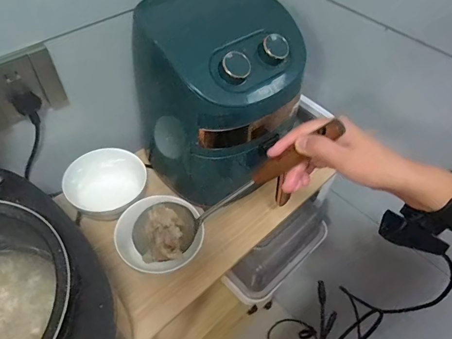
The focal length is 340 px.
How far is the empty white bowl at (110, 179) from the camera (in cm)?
55.3
